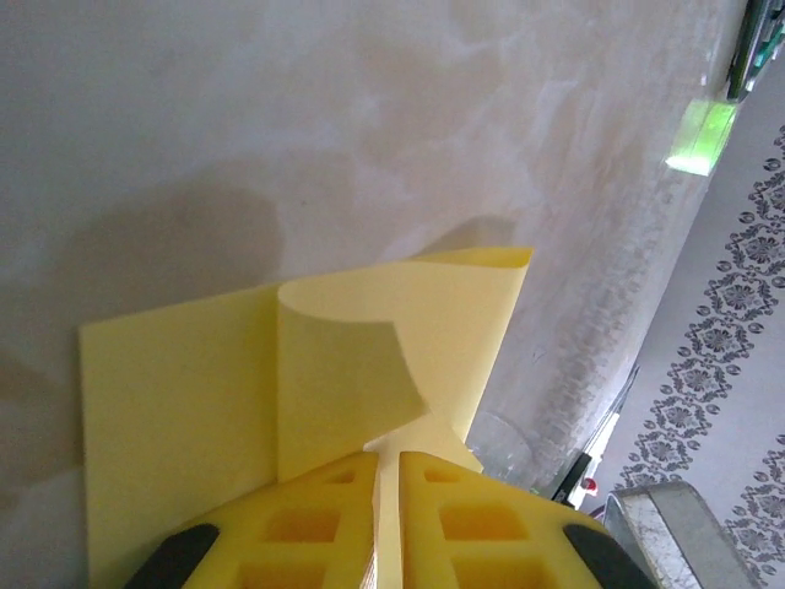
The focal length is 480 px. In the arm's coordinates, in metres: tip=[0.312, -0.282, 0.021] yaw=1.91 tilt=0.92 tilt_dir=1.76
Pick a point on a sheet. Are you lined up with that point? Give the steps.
Sheet: at (172, 405)
Spot straight below the gripper: (358, 455)
Gap right in the image ≈ -0.032 m
Gap up in the image ≈ 0.040 m
Image right, in the arm's axes = (cos(yaw), sin(yaw)) = (cos(1.91), sin(1.91)) = (-0.333, 0.943)
Image up, in the arm's axes = (-sin(yaw), cos(yaw)) = (-0.943, -0.333)
Move = gap right * image right + gap up * image up = -0.032 * (-0.333, 0.943) + 0.040 * (-0.943, -0.333) = (-0.027, -0.043) m
Target = tip + move = (0.312, -0.282) + (-0.027, -0.043) = (0.285, -0.325) m
Length of the move = sqrt((-0.027)^2 + (-0.043)^2) = 0.051 m
Lined up (within 0.02 m)? 0.051 >= 0.02, so no
